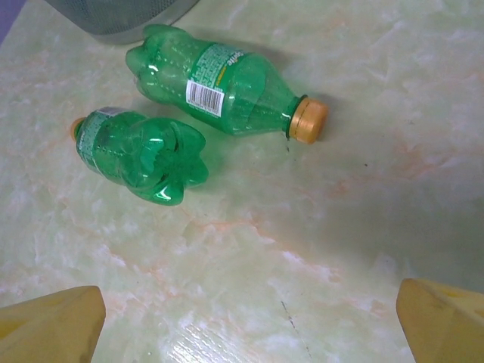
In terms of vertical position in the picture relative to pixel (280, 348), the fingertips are further up.
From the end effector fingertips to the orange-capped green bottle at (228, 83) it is 144 millimetres.
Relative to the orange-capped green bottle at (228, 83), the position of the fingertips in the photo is lower.
